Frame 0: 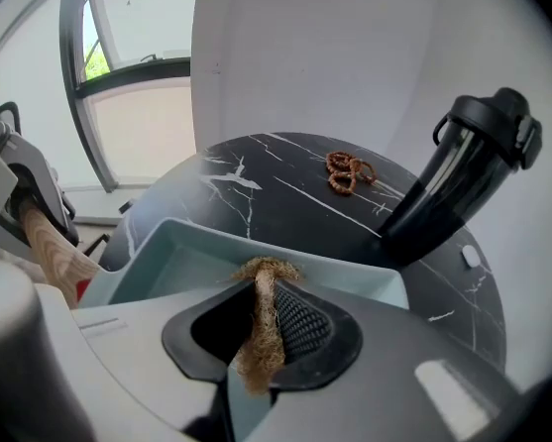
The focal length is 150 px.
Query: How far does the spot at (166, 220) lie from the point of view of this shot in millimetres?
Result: 98 mm, roughly.
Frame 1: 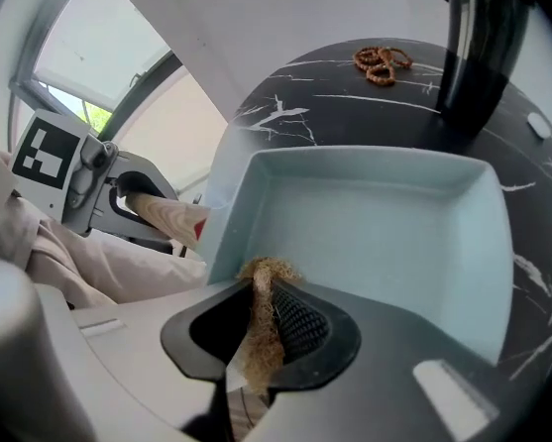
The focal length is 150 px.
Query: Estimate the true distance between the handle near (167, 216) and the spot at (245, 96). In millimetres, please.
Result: About 634 mm, straight-line.
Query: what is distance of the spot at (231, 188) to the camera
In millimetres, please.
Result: 172 mm.
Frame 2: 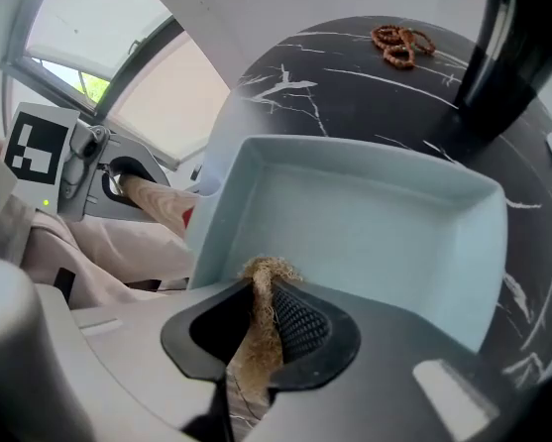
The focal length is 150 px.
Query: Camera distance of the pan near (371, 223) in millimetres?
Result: Maybe 96 mm.
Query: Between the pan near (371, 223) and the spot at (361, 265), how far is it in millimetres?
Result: ~29 mm
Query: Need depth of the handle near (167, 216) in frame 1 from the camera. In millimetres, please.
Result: Somewhere near 120 mm.
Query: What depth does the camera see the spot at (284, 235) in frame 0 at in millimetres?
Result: Its depth is about 161 mm.
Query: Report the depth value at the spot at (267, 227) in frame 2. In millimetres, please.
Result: It's about 119 mm away.
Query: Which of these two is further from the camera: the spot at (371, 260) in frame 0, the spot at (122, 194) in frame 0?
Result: the spot at (122, 194) in frame 0
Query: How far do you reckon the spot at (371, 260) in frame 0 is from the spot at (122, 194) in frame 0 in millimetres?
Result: Somewhere around 1561 mm.
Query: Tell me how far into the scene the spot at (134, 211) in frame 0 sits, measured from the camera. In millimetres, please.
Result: Estimated at 137 mm.
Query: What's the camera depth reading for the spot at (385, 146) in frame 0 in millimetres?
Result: 758 mm, roughly.
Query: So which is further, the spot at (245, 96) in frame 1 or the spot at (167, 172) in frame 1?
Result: Farther: the spot at (167, 172) in frame 1
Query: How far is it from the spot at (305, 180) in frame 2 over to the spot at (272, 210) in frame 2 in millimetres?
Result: Close to 36 mm.
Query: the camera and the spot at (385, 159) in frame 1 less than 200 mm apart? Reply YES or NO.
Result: YES.
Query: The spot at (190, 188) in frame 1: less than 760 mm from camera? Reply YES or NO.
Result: NO.
